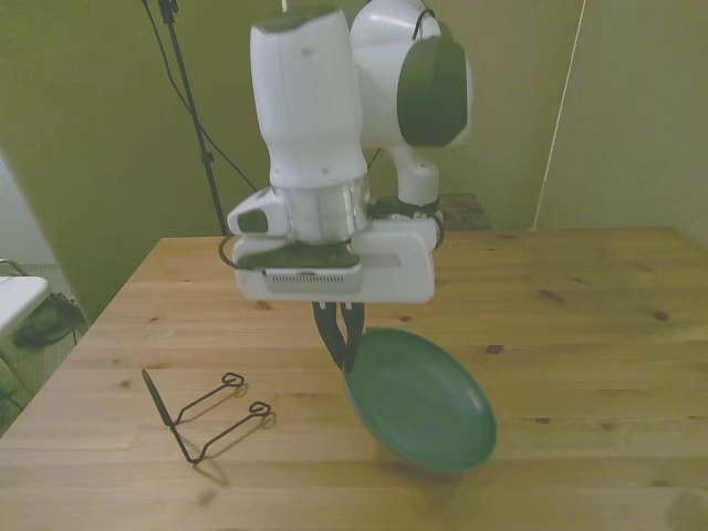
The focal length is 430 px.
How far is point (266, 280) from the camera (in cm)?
42.4
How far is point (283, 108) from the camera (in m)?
0.317
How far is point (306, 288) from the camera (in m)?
0.418
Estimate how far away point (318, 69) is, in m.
0.306
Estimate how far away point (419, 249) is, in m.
0.374
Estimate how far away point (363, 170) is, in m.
0.367
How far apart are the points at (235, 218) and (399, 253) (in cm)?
15.0
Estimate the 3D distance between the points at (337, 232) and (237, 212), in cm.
9.4
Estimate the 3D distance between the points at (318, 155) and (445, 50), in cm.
14.0
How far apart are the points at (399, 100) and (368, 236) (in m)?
0.120
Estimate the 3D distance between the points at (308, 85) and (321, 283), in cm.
17.9
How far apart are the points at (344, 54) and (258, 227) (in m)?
0.157
